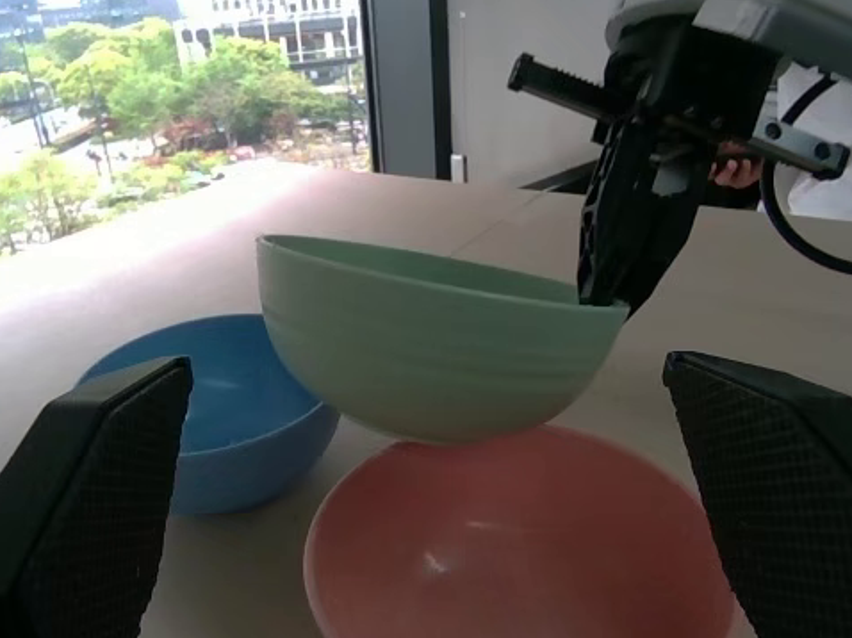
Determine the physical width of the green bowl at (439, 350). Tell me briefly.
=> Just about 0.112m.
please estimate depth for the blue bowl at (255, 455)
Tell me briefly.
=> About 0.290m from the camera.
